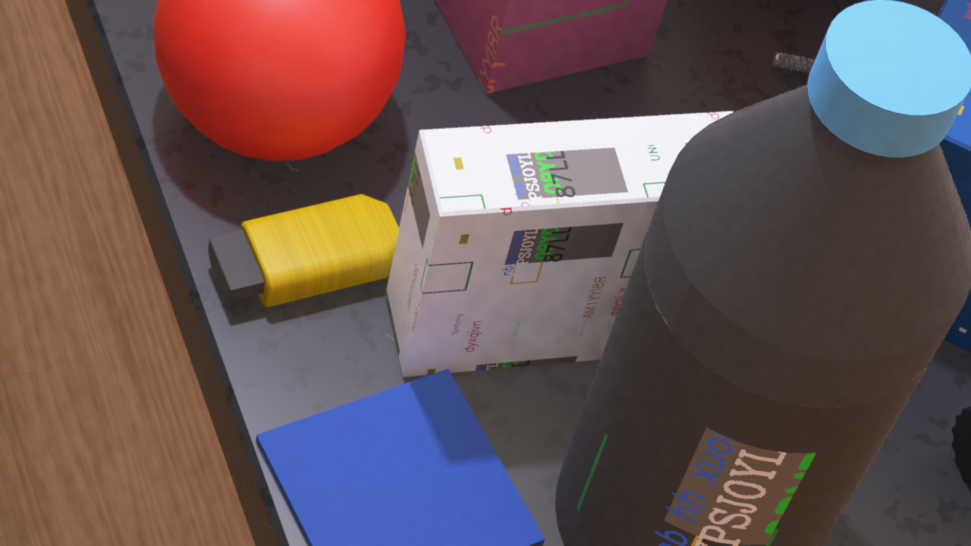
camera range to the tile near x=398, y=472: 55.2 centimeters
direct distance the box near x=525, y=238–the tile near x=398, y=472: 7.2 centimeters
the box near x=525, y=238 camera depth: 53.0 centimeters
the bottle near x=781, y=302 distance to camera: 43.6 centimeters
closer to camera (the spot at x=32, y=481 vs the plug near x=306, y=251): the plug near x=306, y=251
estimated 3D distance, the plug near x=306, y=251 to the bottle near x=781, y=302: 17.8 centimeters
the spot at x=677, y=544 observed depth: 50.8 centimeters
